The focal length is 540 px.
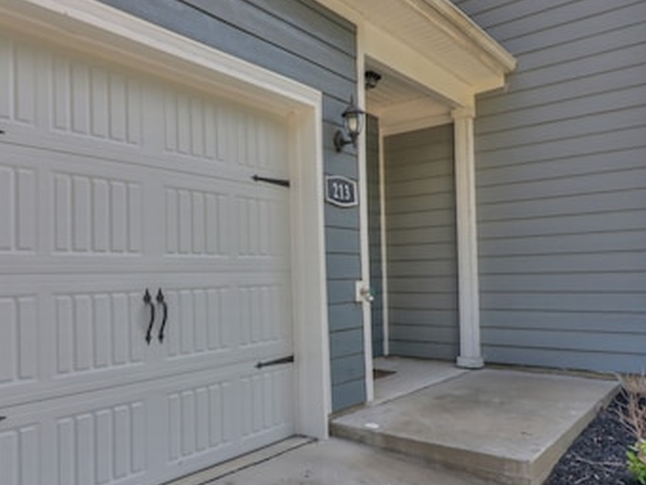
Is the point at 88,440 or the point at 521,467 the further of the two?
the point at 521,467

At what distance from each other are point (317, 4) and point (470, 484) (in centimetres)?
298

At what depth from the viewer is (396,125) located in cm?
596

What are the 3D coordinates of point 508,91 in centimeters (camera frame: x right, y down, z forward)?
(166, -138, 546)

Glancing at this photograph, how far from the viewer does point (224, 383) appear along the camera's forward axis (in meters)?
3.00

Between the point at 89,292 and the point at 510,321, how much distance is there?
413 cm

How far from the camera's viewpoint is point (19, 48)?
2.13m

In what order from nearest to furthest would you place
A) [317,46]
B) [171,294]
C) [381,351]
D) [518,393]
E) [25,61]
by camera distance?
[25,61]
[171,294]
[317,46]
[518,393]
[381,351]

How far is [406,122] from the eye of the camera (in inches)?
232

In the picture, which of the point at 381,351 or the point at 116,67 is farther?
the point at 381,351

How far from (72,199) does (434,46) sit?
341cm

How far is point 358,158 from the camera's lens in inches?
155

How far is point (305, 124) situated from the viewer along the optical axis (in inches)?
139

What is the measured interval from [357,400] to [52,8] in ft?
9.60

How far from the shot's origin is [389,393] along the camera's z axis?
13.8ft

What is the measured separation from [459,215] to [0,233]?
4381 millimetres

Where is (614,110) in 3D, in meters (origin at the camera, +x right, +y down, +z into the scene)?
(2.36, -1.07, 5.02)

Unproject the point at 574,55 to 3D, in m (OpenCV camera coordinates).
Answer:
(2.11, -1.59, 5.19)

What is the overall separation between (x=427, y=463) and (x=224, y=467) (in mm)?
1120

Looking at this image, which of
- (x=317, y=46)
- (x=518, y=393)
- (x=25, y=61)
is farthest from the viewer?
(x=518, y=393)

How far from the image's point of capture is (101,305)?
2.37 m

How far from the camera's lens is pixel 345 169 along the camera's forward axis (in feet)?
12.5

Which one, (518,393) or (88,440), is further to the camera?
(518,393)
